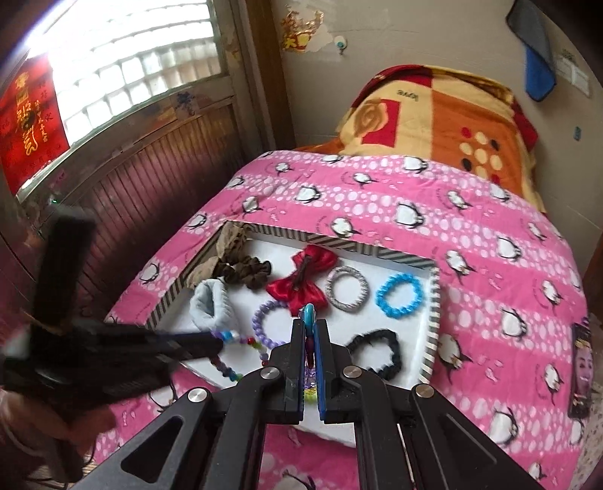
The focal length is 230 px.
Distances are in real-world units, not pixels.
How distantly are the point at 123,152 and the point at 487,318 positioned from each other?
2.367ft

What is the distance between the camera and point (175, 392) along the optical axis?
0.224m

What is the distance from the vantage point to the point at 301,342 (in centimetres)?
10.1

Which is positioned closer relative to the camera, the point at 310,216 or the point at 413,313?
the point at 413,313

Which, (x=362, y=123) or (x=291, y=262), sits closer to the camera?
(x=291, y=262)

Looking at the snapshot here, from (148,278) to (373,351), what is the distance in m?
0.386

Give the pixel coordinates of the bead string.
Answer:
[230,337]

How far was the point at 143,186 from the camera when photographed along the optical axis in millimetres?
434

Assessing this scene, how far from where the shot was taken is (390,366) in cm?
20.9

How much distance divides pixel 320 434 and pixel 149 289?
35.0 centimetres

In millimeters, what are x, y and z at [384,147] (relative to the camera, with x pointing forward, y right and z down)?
(452, 182, -270)

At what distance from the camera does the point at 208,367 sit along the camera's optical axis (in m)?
0.246

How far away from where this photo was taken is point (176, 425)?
0.052 metres

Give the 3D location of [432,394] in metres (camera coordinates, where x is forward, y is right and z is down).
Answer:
(0.061, 0.043, 0.043)

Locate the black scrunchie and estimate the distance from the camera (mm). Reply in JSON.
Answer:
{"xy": [377, 350], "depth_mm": 236}

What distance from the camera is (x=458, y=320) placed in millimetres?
242

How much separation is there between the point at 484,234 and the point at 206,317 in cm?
43.7

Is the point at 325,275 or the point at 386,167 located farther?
the point at 386,167

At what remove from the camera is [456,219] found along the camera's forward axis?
33.3 centimetres
